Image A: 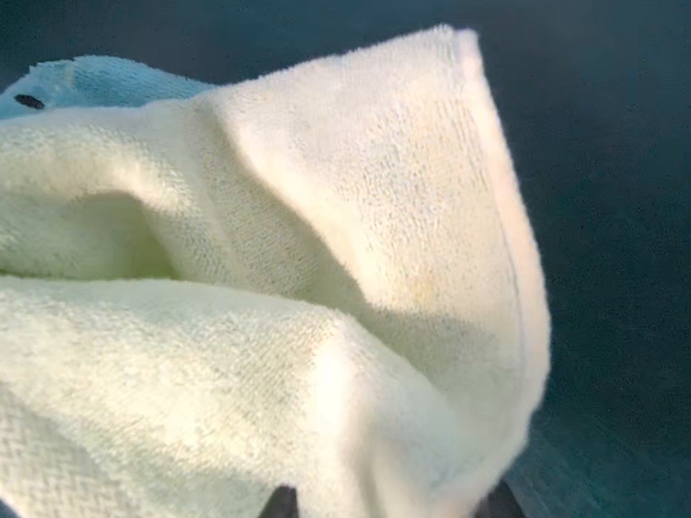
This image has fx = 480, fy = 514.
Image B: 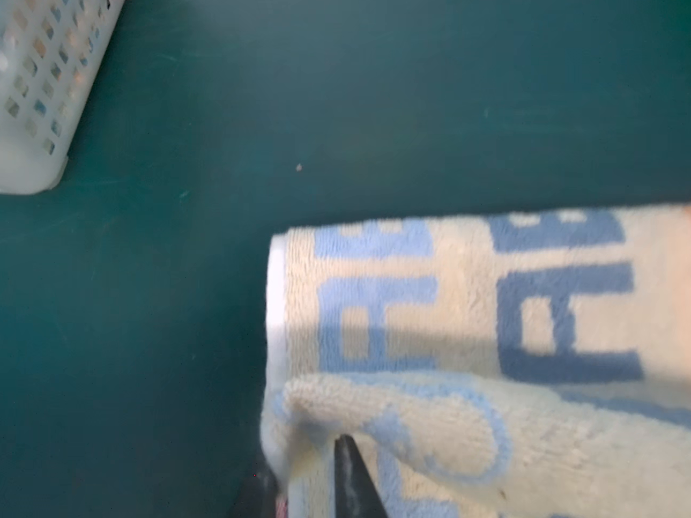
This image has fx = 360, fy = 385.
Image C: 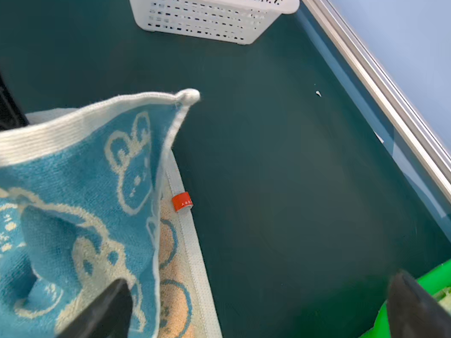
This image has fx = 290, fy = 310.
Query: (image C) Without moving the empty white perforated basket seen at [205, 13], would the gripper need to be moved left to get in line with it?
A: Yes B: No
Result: A: Yes
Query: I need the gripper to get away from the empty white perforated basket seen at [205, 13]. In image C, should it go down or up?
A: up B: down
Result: B: down
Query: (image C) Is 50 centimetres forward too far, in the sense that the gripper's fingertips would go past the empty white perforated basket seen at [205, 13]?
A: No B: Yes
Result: B: Yes
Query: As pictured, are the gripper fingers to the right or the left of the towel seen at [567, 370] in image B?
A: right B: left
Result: B: left
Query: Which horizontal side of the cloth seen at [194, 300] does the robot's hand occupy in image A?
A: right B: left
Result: A: right
